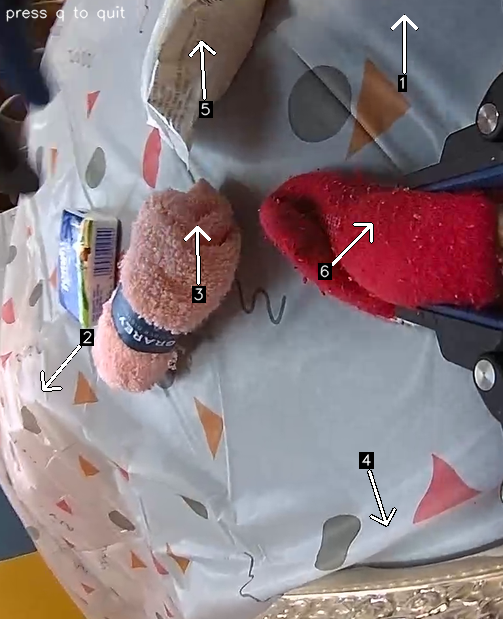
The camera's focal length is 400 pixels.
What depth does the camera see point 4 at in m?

approx. 0.135 m

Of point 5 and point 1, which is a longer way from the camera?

point 5

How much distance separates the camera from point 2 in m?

approx. 0.318 m

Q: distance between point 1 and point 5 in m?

approx. 0.088 m

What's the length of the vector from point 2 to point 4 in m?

approx. 0.297 m

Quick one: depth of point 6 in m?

approx. 0.104 m

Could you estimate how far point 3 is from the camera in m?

approx. 0.161 m

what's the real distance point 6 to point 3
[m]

approx. 0.080 m

